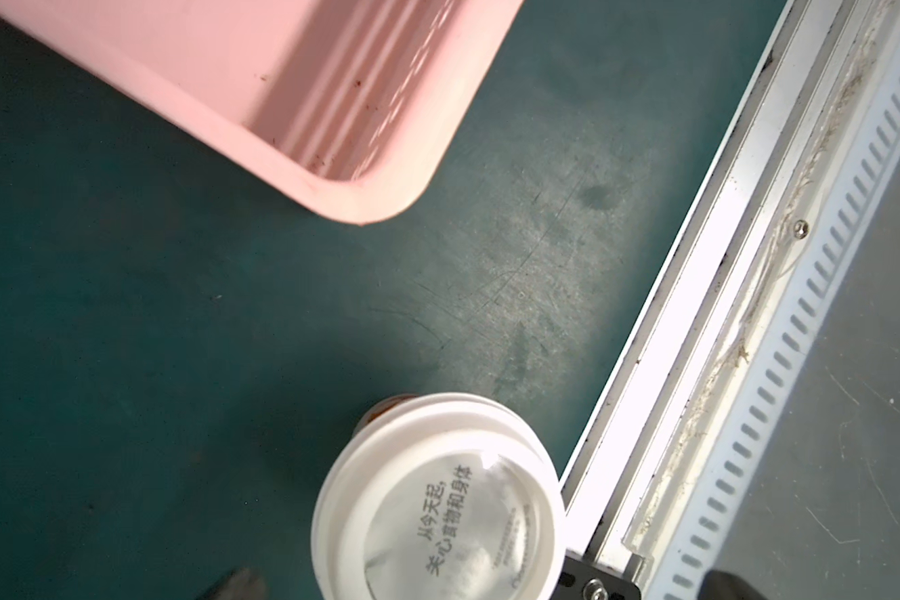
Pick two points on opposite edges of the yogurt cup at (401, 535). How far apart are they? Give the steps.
True size ≈ 6.7 cm
Edge pixels: (311, 537), (559, 533)
Size in the image = √((559 - 311)² + (537 - 533)²) = 248 px
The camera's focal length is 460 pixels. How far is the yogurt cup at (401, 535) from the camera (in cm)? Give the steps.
Distance = focal length × true size / size in the image = 460 × 6.7 / 248 = 12.4 cm
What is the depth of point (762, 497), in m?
0.262
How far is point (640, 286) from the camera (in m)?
0.221
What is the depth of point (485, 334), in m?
0.196
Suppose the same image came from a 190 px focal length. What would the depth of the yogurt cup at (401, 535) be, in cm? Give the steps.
Distance = focal length × true size / size in the image = 190 × 6.7 / 248 = 5.1 cm
